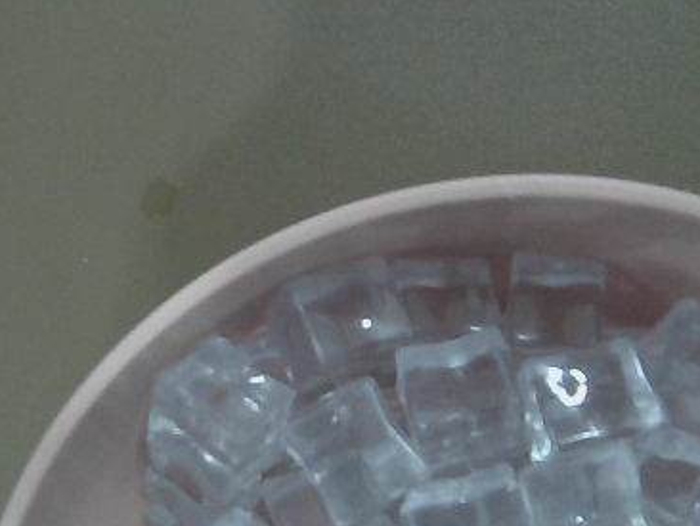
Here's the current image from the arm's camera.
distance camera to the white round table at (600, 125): Not found
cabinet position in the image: Not in the image
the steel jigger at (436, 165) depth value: Not in view
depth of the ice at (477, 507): 190 mm
